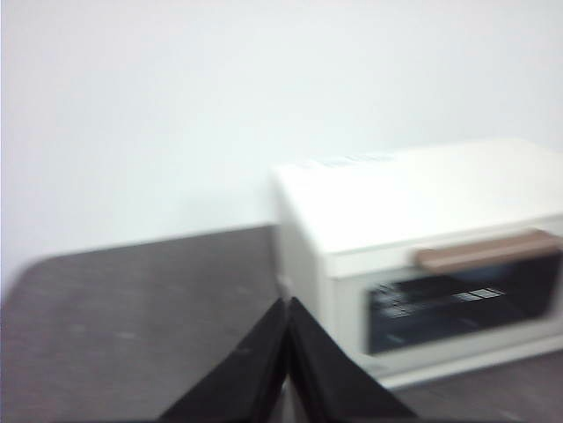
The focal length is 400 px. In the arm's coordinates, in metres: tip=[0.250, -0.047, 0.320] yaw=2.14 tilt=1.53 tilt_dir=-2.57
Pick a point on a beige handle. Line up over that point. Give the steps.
Beige handle: at (538, 242)
Where the gripper would land: below the image
Error right in the image ~ 0.210 m
Error up in the image ~ 0.210 m
Image right, in the arm's axes = (cos(yaw), sin(yaw)) = (cos(2.14), sin(2.14)) = (-0.539, 0.842)
Image up, in the arm's axes = (-sin(yaw), cos(yaw)) = (-0.842, -0.539)
Move = error right * image right + error up * image up = 0.210 * (-0.539, 0.842) + 0.210 * (-0.842, -0.539) = (-0.290, 0.064) m
New position = tip + move = (0.250, -0.047) + (-0.290, 0.064) = (-0.040, 0.017) m
Distance to move = sqrt((-0.290)**2 + 0.064**2) = 0.297 m
Lined up to begin with (within 0.02 m)? 0.297 >= 0.02, so no
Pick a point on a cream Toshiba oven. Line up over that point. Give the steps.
Cream Toshiba oven: at (420, 253)
Where the gripper would land: below the image
Error right in the image ~ 0.106 m
Error up in the image ~ 0.201 m
Image right, in the arm's axes = (cos(yaw), sin(yaw)) = (cos(2.14), sin(2.14)) = (-0.539, 0.842)
Image up, in the arm's axes = (-sin(yaw), cos(yaw)) = (-0.842, -0.539)
Move = error right * image right + error up * image up = 0.106 * (-0.539, 0.842) + 0.201 * (-0.842, -0.539) = (-0.226, -0.019) m
New position = tip + move = (0.250, -0.047) + (-0.226, -0.019) = (0.024, -0.066) m
Distance to move = sqrt((-0.226)**2 + (-0.019)**2) = 0.227 m
Lined up to begin with (within 0.02 m)? 0.227 >= 0.02, so no
